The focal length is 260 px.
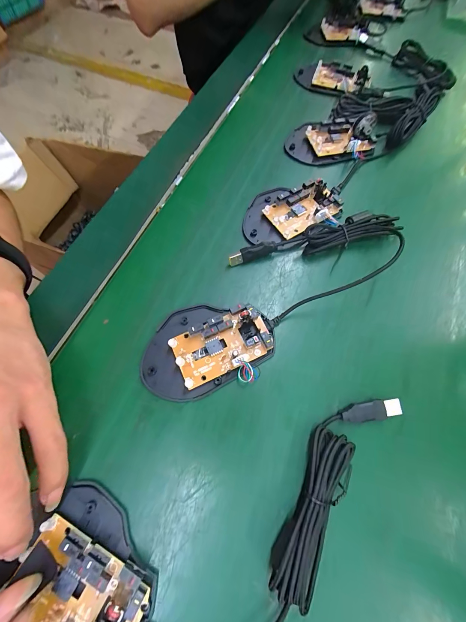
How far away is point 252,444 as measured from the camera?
193 mm

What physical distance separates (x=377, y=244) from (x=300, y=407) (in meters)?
0.184

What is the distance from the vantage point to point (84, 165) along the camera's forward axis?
0.924m

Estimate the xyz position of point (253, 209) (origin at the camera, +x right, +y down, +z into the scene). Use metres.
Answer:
(0.022, -0.110, 0.275)

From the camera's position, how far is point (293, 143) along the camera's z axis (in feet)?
1.025

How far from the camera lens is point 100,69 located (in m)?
1.752

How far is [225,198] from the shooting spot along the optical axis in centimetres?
28.9

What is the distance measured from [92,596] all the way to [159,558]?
3.9 centimetres

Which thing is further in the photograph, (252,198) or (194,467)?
(252,198)

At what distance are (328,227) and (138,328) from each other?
0.204 metres

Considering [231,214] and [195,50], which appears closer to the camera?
[231,214]

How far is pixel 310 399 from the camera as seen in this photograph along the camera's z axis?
214mm

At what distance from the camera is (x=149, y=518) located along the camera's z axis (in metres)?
0.172

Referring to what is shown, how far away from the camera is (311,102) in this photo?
0.350 m

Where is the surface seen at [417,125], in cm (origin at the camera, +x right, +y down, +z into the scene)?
(22.8, -22.9, 31.6)

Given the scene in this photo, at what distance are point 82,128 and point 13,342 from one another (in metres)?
1.954

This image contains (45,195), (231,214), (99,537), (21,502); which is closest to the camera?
(21,502)

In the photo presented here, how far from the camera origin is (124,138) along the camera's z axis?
1.531 metres

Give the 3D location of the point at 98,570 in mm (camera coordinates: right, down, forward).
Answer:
(-78, 151, 149)

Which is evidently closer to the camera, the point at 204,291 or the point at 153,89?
the point at 204,291

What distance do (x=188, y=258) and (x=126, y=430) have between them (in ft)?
0.522

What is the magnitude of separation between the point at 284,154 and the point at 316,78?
155 millimetres

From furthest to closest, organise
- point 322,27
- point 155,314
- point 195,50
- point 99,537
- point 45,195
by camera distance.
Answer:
point 45,195 > point 195,50 > point 322,27 > point 155,314 > point 99,537
